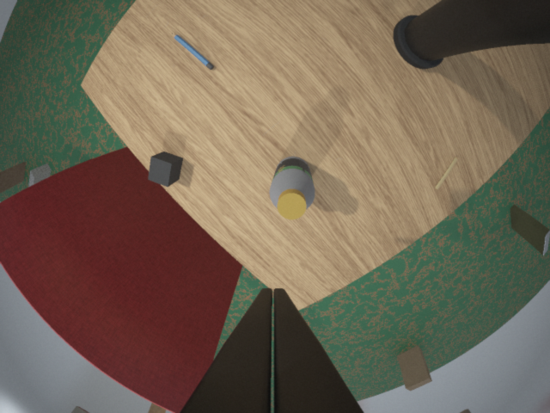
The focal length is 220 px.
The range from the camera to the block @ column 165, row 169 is 0.313 m.
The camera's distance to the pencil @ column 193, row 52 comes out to 0.265 m.
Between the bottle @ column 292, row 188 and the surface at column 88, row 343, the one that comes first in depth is the bottle @ column 292, row 188.
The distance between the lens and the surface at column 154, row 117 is 0.318 m.
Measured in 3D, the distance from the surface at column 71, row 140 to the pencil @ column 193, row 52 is 1.989 m.
